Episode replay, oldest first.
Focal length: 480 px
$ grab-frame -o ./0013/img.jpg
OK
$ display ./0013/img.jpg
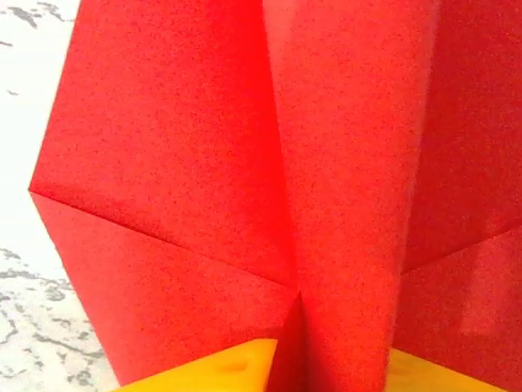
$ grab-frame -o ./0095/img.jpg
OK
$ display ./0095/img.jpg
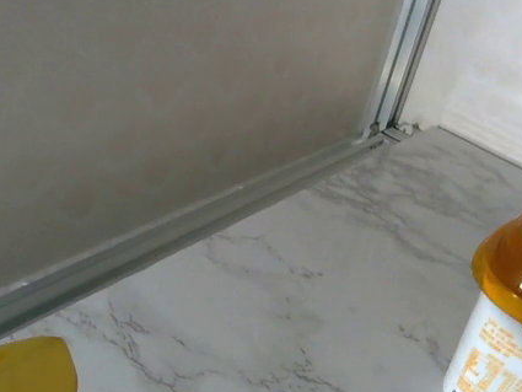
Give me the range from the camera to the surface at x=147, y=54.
roughly 33.1cm

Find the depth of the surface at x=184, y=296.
roughly 30.0cm

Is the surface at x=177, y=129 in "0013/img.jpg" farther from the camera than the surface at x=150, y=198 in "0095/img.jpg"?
no

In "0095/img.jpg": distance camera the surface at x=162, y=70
roughly 34.7cm

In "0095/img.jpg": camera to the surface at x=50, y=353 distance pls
roughly 9.1cm

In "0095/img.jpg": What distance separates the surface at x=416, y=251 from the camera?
roughly 37.1cm

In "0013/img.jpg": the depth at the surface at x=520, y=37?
roughly 8.5cm

